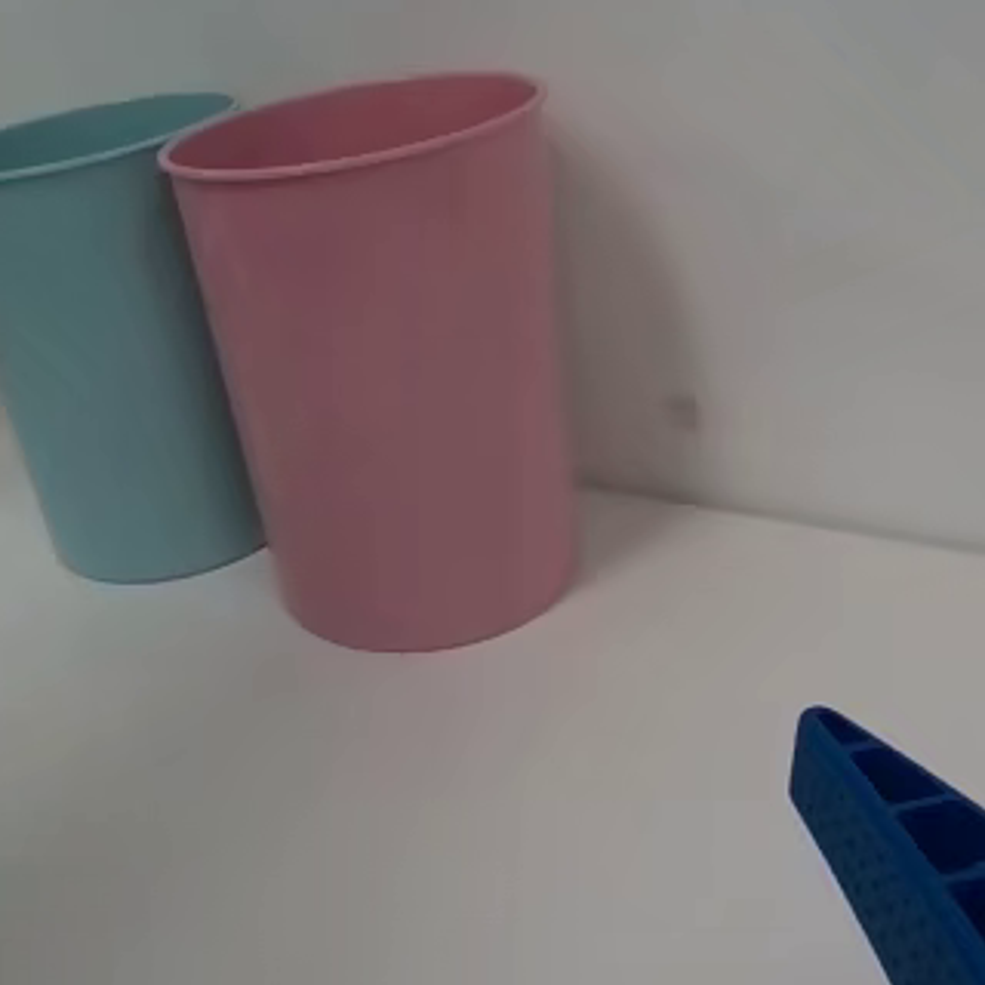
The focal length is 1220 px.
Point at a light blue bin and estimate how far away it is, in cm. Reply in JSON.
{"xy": [103, 337], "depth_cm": 57.1}
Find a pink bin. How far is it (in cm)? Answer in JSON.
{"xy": [404, 361], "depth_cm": 47.3}
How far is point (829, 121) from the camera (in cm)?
49.0
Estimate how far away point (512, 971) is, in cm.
37.2
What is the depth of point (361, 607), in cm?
53.3
